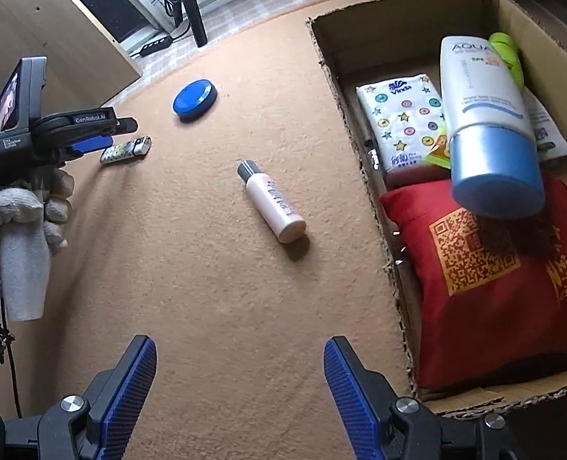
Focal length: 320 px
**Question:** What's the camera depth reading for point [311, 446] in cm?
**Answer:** 15.6 centimetres

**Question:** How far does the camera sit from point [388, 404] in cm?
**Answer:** 7.5 centimetres

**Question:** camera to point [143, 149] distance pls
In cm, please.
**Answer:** 31.4 centimetres

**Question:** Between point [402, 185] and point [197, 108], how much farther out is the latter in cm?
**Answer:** 13.0 centimetres

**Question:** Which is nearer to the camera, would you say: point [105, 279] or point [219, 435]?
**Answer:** point [219, 435]

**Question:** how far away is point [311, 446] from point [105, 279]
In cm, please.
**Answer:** 23.7 centimetres

